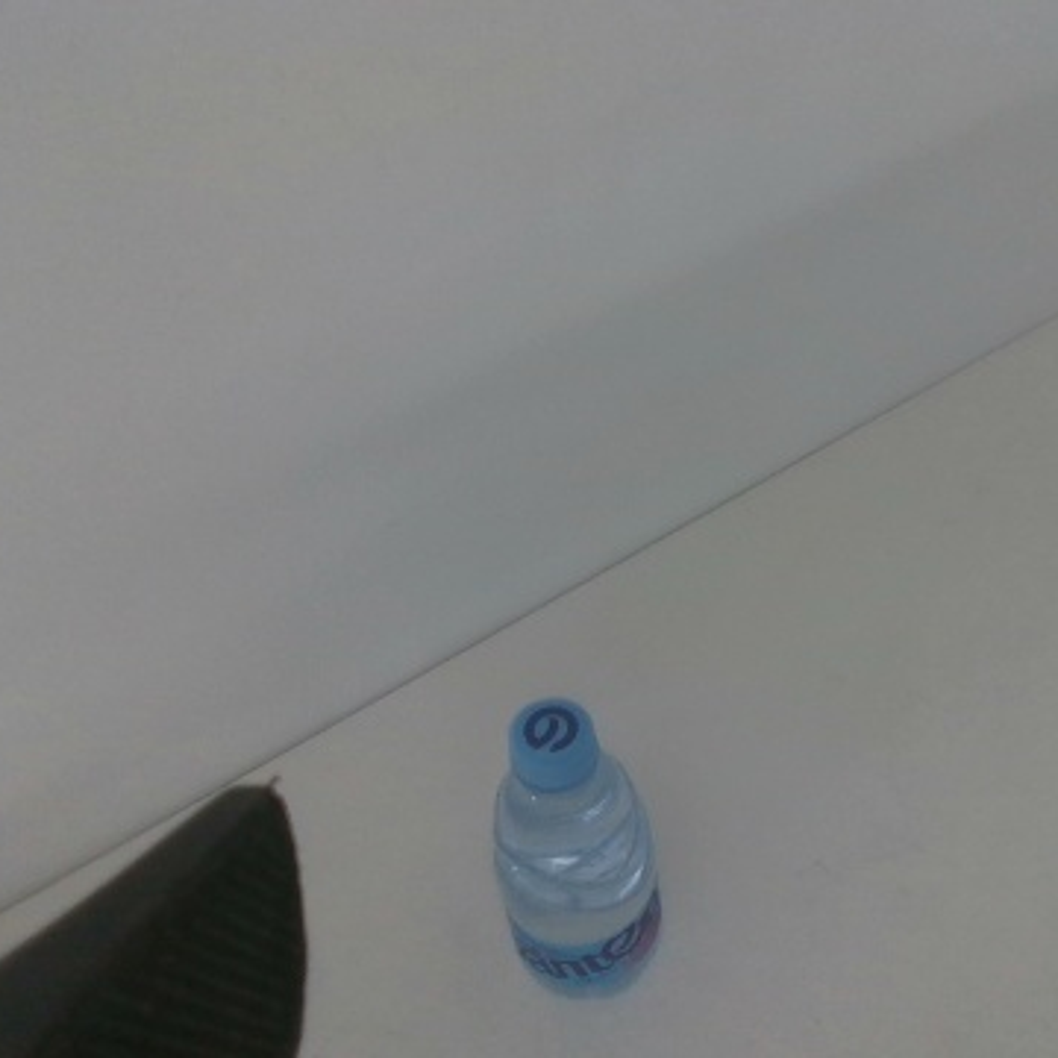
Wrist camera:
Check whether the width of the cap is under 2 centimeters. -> no
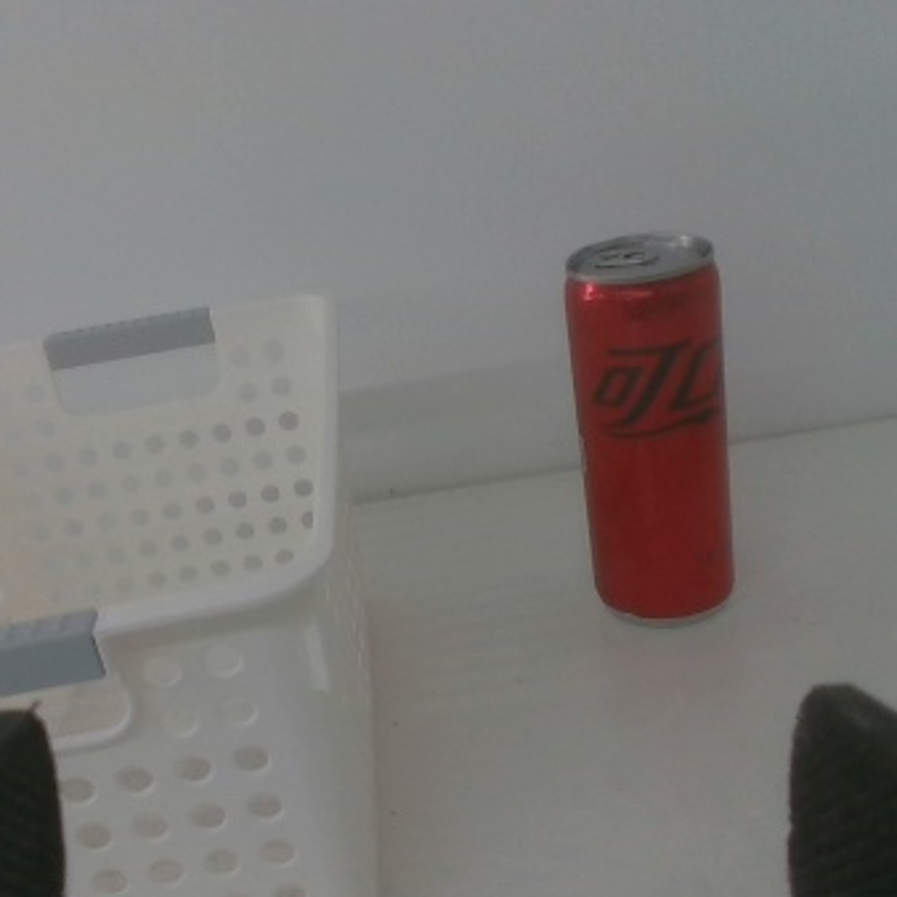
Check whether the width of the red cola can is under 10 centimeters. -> yes
